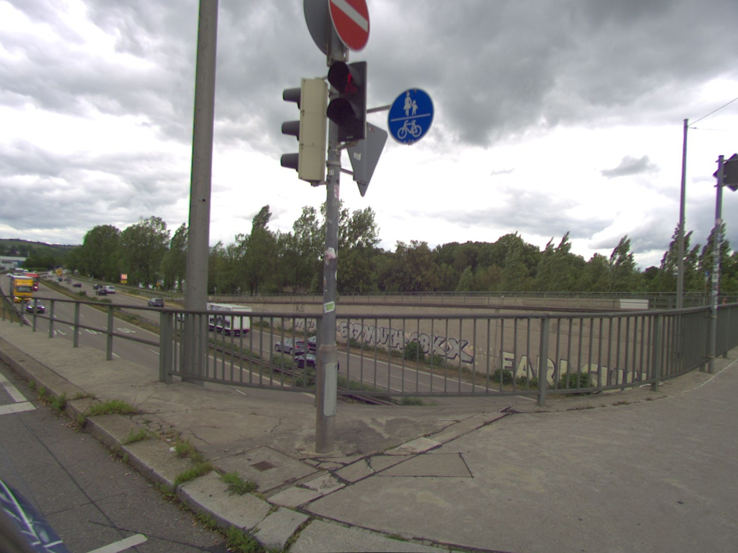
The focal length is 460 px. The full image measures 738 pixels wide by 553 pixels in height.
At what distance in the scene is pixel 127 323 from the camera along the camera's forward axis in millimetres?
61874

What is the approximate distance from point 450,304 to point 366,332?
31.1 ft

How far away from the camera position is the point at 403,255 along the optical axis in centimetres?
5749

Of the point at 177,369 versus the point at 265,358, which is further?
the point at 265,358

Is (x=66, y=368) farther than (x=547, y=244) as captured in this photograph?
No

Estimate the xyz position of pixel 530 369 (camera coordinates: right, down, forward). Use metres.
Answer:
(12.47, 6.96, 35.21)

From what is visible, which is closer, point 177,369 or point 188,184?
point 188,184

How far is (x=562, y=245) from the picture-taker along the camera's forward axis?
149 feet

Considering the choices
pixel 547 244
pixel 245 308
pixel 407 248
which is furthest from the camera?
pixel 407 248

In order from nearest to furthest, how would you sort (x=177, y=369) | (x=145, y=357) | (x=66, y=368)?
(x=66, y=368) → (x=177, y=369) → (x=145, y=357)

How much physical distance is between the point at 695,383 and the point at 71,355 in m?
31.8

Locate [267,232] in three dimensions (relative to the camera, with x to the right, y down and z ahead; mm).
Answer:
(-17490, -7399, 79939)

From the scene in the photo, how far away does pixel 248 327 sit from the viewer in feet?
17.9

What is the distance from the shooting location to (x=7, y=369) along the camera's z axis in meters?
8.16

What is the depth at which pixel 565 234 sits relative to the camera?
45951 mm

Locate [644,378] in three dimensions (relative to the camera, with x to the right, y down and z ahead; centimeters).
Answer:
(1792, 644, 2950)

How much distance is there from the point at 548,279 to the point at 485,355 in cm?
1855

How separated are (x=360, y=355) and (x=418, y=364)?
22.4 ft

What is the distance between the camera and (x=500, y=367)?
37152mm

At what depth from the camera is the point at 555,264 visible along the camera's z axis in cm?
4509

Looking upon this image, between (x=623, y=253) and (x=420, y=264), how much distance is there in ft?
77.8

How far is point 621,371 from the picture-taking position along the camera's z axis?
3048cm

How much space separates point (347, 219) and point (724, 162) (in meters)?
72.3
